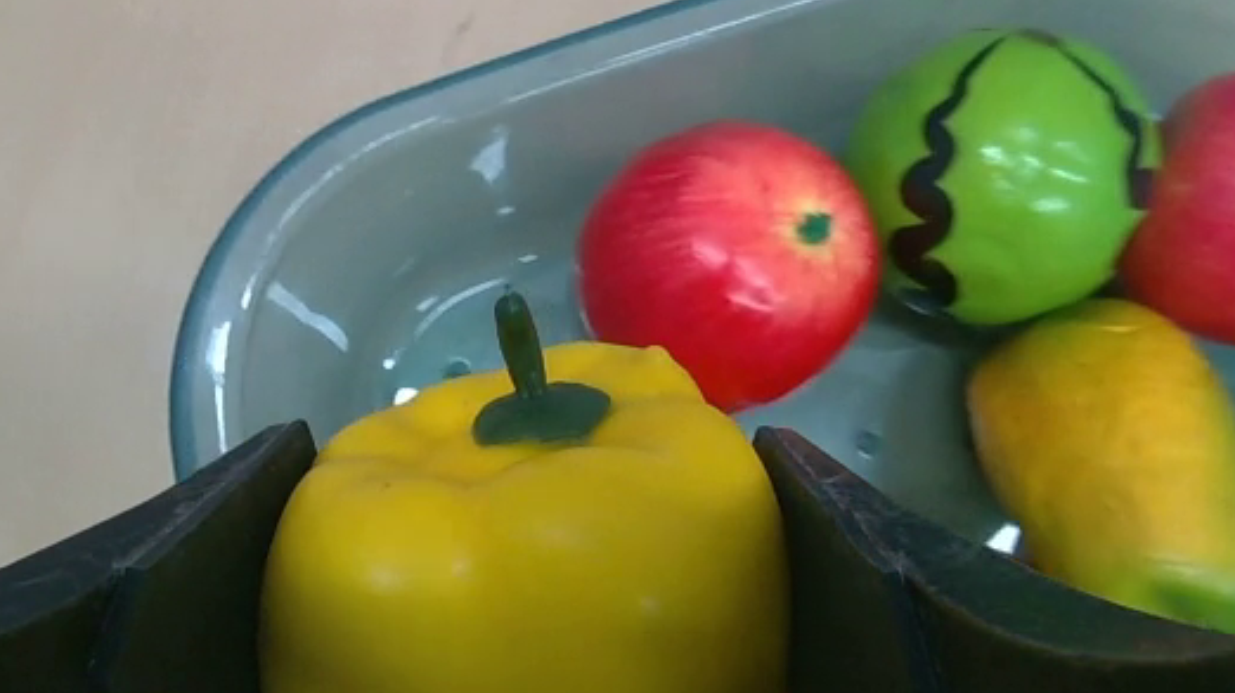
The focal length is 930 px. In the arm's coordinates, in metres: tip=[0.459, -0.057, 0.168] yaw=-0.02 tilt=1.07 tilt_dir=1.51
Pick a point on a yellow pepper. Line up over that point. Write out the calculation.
Yellow pepper: pixel (531, 592)
Where the gripper would land: (535, 445)
Offset right in the picture ≈ -0.002 m
Offset up in the picture ≈ -0.019 m
Picture right, in the arm's axes = (cos(yaw), sin(yaw)) = (cos(-0.02), sin(-0.02)) = (1.000, -0.020)
Picture up, in the arm's axes = (-sin(yaw), cos(yaw)) = (0.020, 1.000)
Move = offset right × picture right + offset up × picture up = -0.002 × (1.000, -0.020) + (-0.019) × (0.020, 1.000) = (-0.002, -0.019) m
Goal = tip + move = (0.459, -0.057) + (-0.002, -0.019) = (0.457, -0.076) m
Length of the move = √((-0.002)² + (-0.019)²) = 0.019 m
Lined up already (within 0.02 m)? 0.019 < 0.02, so yes
